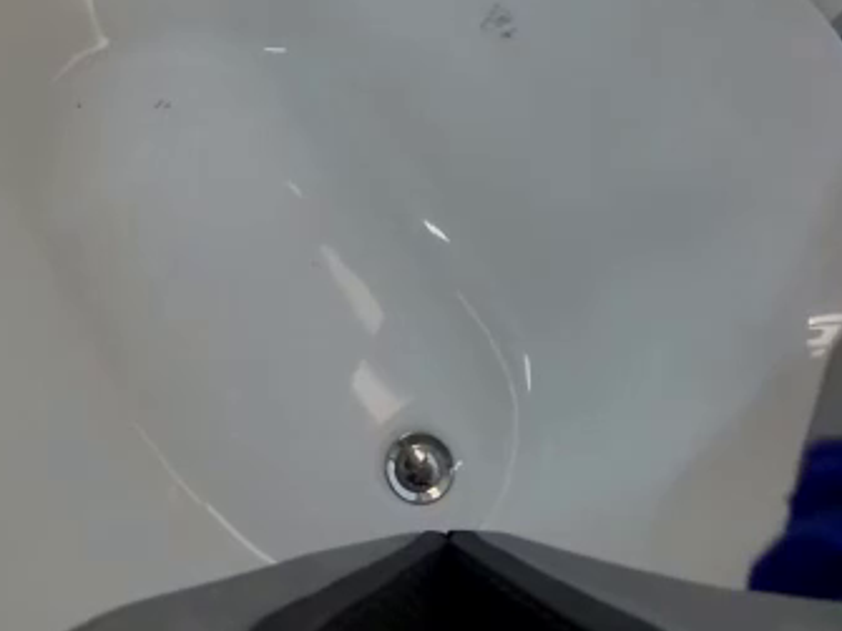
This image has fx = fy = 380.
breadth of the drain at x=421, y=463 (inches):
2.5
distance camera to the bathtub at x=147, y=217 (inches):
12.9
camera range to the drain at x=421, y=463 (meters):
0.348
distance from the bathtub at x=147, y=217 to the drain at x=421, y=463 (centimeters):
38.8
